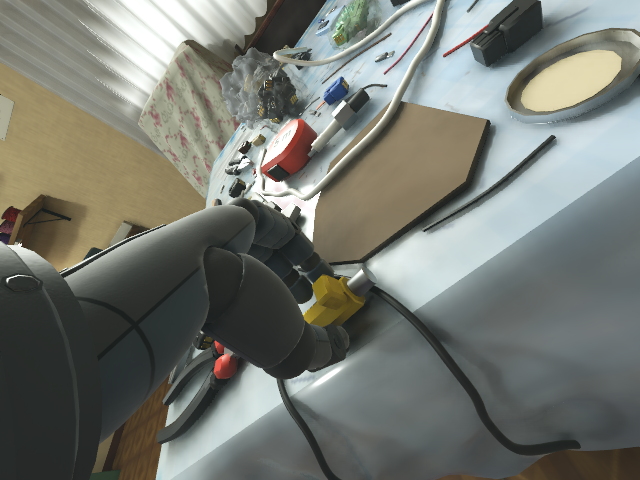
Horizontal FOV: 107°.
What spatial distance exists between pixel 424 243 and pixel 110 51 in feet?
5.078

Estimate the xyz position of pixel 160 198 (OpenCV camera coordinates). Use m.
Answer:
(-1.063, -0.276, 1.581)

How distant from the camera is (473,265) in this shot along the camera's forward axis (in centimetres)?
11.1

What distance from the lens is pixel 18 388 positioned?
1.14 inches

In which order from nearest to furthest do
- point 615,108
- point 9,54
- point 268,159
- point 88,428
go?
1. point 88,428
2. point 615,108
3. point 268,159
4. point 9,54

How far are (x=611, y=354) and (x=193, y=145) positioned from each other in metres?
1.115

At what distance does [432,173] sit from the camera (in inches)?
5.64

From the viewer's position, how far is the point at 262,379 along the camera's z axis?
17.9 centimetres

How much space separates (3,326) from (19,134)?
1.965m

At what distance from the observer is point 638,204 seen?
0.287ft

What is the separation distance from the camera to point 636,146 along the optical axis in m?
0.089

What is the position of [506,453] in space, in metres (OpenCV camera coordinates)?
(0.122, 0.139, 0.155)

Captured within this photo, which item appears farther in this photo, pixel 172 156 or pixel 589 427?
pixel 172 156

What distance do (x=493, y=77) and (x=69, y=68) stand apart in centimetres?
162.6

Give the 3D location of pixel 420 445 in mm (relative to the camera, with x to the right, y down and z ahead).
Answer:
(61, 126, 145)

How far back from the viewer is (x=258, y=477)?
18.0 cm

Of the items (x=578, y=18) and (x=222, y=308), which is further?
(x=578, y=18)

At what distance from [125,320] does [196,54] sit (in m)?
1.073

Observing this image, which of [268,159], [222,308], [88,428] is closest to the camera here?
[88,428]

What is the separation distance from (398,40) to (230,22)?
45.98 inches

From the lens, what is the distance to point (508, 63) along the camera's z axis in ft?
0.474

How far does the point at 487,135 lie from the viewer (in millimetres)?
134

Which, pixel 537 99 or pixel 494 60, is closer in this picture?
pixel 537 99
